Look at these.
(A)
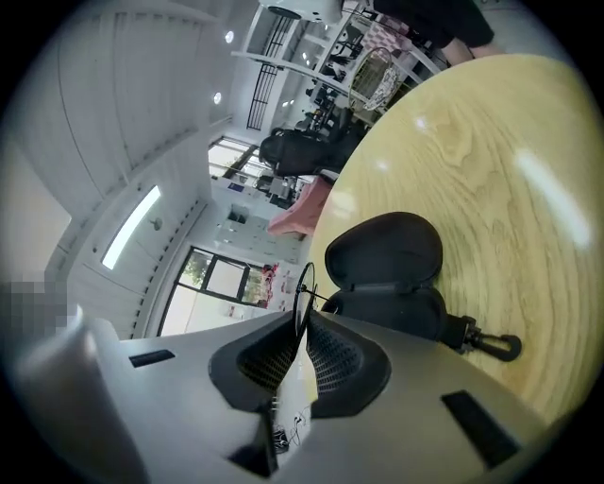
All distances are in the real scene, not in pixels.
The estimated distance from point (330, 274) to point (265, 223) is 3.15 m.
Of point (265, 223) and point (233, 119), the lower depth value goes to point (265, 223).
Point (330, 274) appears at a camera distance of 0.22 m.
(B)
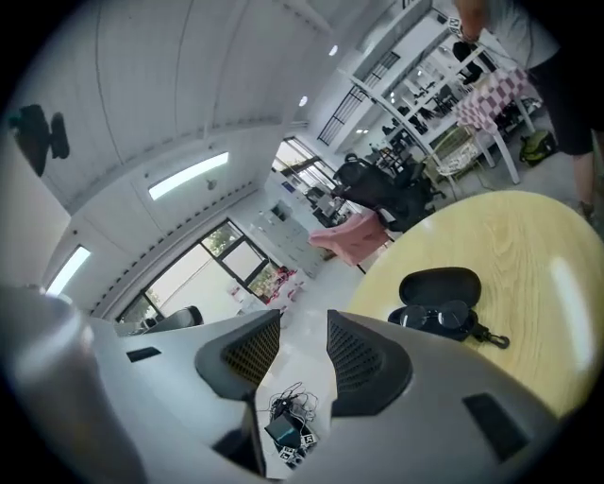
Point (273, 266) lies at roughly 3.48 m from the camera.
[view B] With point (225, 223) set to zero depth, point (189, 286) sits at -0.78 m.
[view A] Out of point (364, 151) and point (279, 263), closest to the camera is point (364, 151).
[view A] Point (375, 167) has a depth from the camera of 0.23 m.
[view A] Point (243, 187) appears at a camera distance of 3.95 m.
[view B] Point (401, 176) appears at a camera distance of 1.45 m.
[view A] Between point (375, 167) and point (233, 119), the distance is 8.91 m.
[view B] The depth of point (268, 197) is 3.84 m.
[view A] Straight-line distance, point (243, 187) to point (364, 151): 4.39 m.
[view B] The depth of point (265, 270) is 3.36 m.
